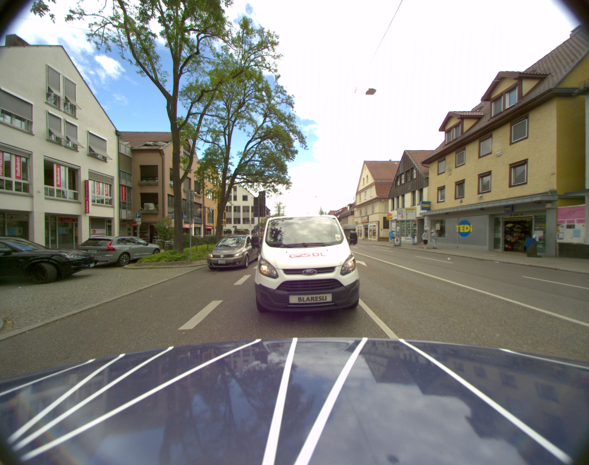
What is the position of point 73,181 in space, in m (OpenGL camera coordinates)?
(-18.70, 4.51, -17.40)

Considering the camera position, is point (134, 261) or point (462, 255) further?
point (462, 255)

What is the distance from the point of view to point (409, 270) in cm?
839

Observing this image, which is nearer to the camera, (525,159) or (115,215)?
(525,159)

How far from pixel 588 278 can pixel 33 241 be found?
95.2 feet

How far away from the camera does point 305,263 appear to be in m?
3.47

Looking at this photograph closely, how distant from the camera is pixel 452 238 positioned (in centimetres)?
1830

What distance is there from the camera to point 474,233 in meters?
15.8

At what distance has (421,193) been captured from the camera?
23053 mm

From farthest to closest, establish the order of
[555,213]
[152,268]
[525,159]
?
[525,159] > [555,213] > [152,268]

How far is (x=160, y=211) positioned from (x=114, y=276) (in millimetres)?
17744

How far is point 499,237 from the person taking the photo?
1454 cm

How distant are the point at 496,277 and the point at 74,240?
30.0 m

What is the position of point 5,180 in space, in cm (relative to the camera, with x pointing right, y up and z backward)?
(-1799, 335, -1283)

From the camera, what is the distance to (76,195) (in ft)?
57.2

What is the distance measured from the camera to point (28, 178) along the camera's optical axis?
13897 mm

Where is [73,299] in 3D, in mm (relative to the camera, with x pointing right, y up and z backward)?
(-6192, -1803, -5755)

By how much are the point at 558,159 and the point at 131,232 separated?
3767 cm

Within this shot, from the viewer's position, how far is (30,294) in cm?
647

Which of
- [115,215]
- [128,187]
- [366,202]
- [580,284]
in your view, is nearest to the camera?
[580,284]

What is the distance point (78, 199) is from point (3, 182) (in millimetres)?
3995

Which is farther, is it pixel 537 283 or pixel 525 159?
pixel 525 159

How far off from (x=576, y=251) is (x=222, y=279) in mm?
16644
